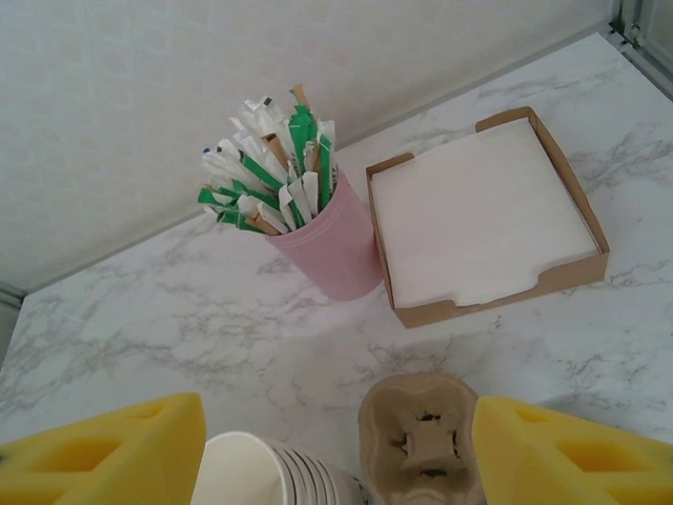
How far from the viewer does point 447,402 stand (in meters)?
0.356

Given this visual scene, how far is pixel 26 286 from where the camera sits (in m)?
0.853

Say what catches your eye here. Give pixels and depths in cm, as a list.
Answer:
- sachets (268, 158): 35.8 cm
- pink cup (331, 247): 42.8 cm

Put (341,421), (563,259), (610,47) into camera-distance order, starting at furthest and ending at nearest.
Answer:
(610,47)
(341,421)
(563,259)

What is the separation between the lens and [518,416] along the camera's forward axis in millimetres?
79

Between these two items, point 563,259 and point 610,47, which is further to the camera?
point 610,47

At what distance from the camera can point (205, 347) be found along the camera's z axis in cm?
57.5

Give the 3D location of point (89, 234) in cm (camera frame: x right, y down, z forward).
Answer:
(-45.7, -4.0, 76.4)

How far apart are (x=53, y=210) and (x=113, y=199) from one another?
0.104 metres

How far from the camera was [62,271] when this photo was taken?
2.700 feet

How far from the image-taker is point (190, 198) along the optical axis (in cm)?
73.4

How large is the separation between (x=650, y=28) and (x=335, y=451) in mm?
663

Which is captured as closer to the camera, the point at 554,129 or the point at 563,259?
the point at 563,259

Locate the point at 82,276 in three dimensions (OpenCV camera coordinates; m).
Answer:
(-0.488, 0.039, 0.791)

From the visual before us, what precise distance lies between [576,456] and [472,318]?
1.271 ft

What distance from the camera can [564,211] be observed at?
408 mm

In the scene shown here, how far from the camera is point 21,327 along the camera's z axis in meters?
0.791

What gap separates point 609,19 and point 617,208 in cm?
32.5
